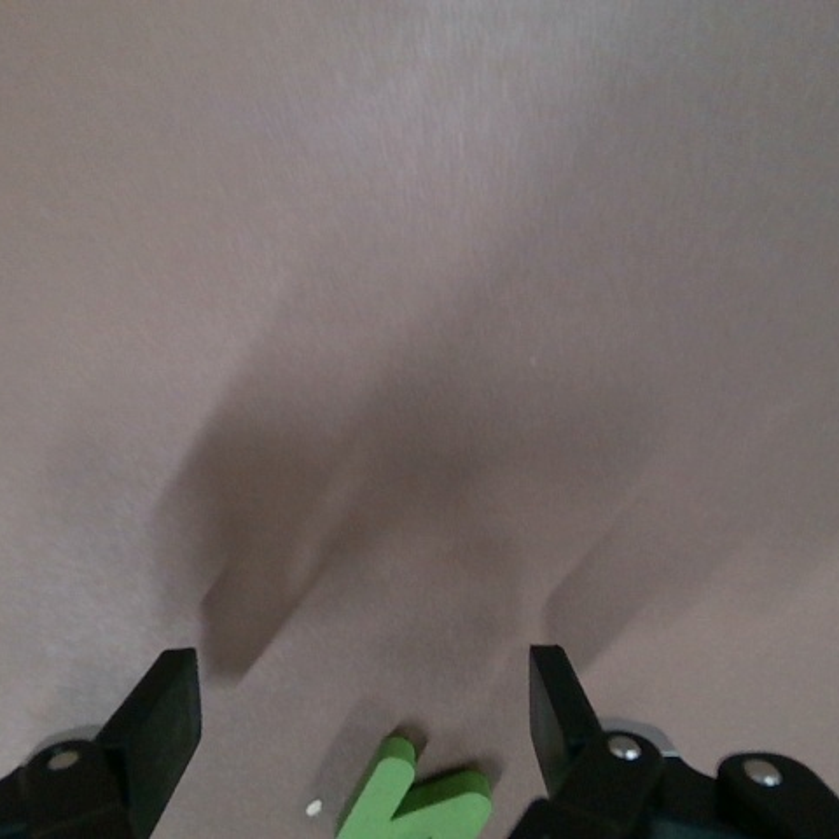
Operator: Quick one: gripper-relative move to the letter, all three components? Give it in cm.
Robot: 1 cm to the right, 3 cm down and 0 cm back, gripper frame.
